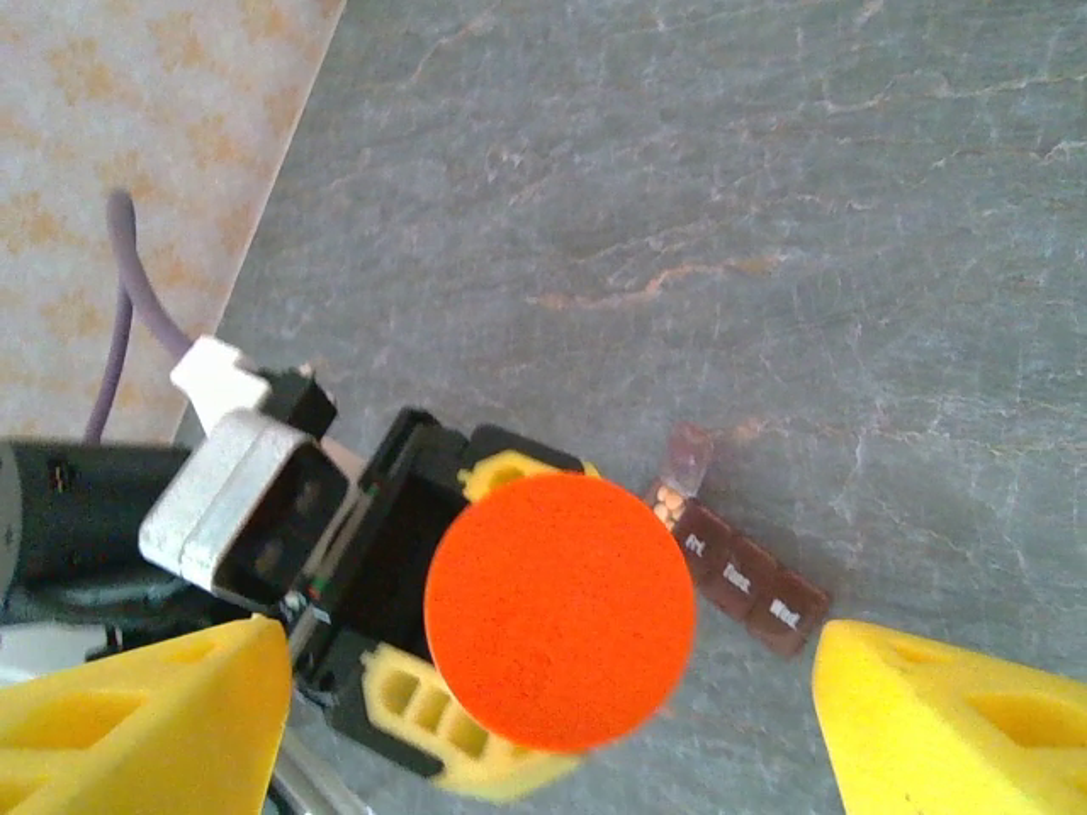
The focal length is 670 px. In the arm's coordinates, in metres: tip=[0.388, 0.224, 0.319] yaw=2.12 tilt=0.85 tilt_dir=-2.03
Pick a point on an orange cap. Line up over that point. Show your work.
Orange cap: at (561, 598)
Going straight down, the gripper lands at: (648, 631)
Gap right in the picture ~ -0.014 m
Gap up in the picture ~ 0.006 m
Picture right, in the arm's axes = (cos(yaw), sin(yaw)) = (cos(2.12), sin(2.12)) = (-0.522, 0.853)
Picture up, in the arm's axes = (-sin(yaw), cos(yaw)) = (-0.853, -0.522)
Move = gap right * picture right + gap up * picture up = -0.014 * (-0.522, 0.853) + 0.006 * (-0.853, -0.522) = (0.002, -0.015) m
Goal = tip + move = (0.388, 0.224) + (0.002, -0.015) = (0.390, 0.209) m
Length of the move = sqrt(0.002**2 + (-0.015)**2) = 0.015 m
Already lined up (within 0.02 m)? 0.015 < 0.02, so yes
